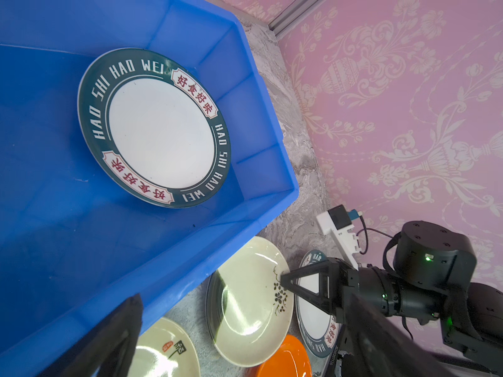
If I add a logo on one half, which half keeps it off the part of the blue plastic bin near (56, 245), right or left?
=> Right
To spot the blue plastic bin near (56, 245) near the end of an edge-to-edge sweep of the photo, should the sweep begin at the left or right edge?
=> Right
